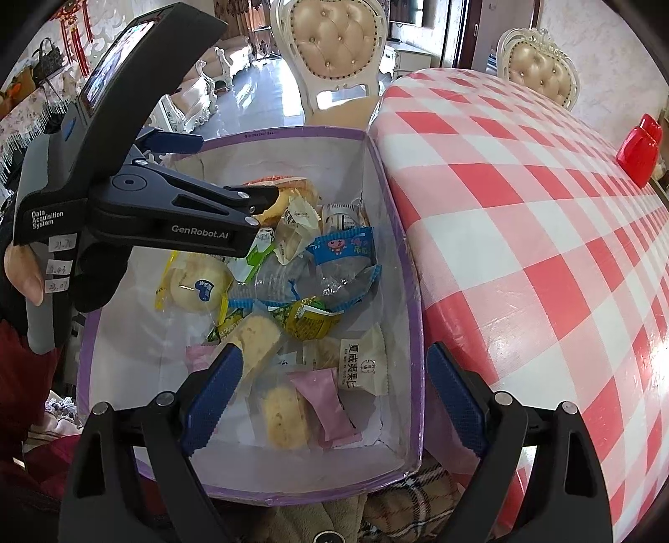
Input: In terms of depth, which comes first from the camera: the white packet at [363, 368] or the purple-rimmed box at [414, 334]?
Output: purple-rimmed box
Input: Depth-wise, which is further back, the point at [236, 233] or the red-and-white check cloth at [543, 250]?
Output: red-and-white check cloth at [543, 250]
Input: Measure the straight-line distance from the purple-rimmed box at [414, 334] to the red-and-white check cloth at [543, 250]. (in millimetres) Digits only.
Output: 128
Input: Which is nearer to us in this shot, the point at [190, 138] or the point at [181, 120]?
Output: point at [190, 138]
